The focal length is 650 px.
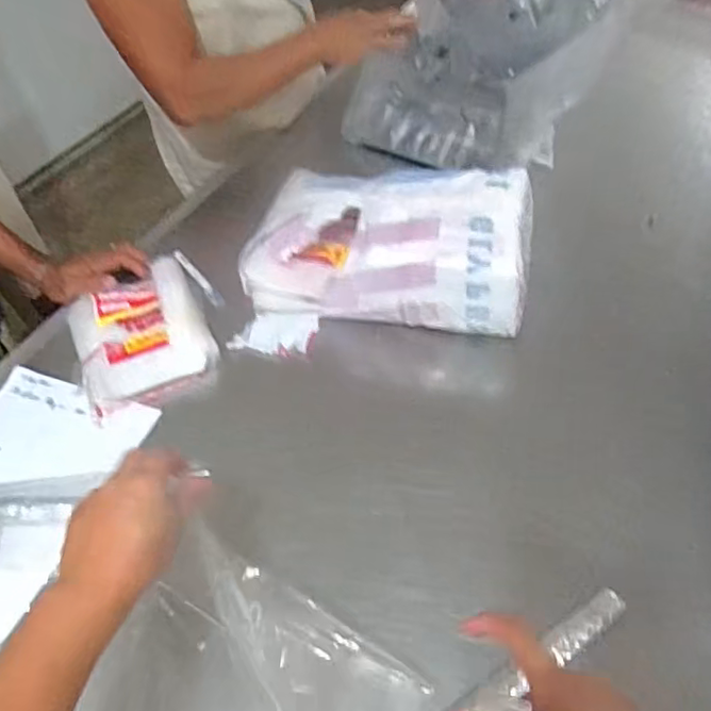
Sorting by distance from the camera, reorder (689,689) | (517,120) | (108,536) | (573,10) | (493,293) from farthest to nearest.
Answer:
(517,120) > (573,10) > (493,293) > (689,689) > (108,536)

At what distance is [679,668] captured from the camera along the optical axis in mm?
530

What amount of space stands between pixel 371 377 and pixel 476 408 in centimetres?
13.1

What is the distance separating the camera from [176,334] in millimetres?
772

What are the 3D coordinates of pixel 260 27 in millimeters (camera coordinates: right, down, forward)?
(-149, -513, 1011)

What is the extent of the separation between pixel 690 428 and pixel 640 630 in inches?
8.24

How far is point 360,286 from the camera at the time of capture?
0.753 meters

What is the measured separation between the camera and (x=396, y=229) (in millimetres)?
744

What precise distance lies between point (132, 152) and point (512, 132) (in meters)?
1.895

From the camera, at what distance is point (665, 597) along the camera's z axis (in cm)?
56.9

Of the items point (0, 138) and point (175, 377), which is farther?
point (0, 138)

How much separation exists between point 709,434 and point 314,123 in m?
0.863

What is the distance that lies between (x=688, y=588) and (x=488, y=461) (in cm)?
21.9

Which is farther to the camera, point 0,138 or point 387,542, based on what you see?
point 0,138

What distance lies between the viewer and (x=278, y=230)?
81.6cm

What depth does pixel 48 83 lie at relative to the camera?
2.272 metres

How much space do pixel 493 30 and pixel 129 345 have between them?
640mm

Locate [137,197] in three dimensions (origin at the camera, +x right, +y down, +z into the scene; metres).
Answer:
(-0.821, -0.596, 2.442)

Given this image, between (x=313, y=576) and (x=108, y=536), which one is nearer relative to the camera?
(x=108, y=536)

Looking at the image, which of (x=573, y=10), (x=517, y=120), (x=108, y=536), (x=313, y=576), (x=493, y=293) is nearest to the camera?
(x=108, y=536)

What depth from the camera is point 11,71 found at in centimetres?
219.1

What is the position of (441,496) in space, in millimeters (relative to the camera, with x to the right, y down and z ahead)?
(90, 149, 682)

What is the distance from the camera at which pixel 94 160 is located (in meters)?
2.377
